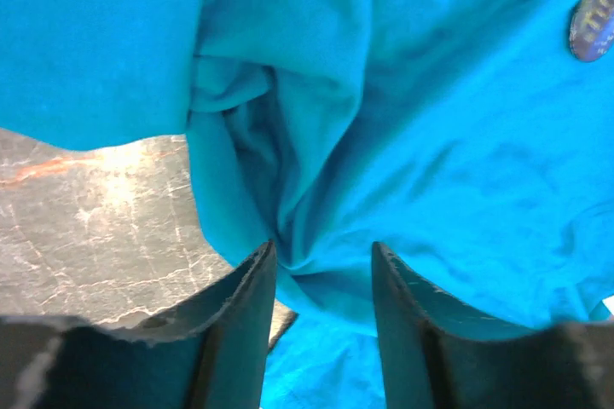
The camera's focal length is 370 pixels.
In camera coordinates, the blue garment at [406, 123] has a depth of 18 centimetres.
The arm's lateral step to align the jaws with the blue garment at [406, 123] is 4 centimetres to the right.
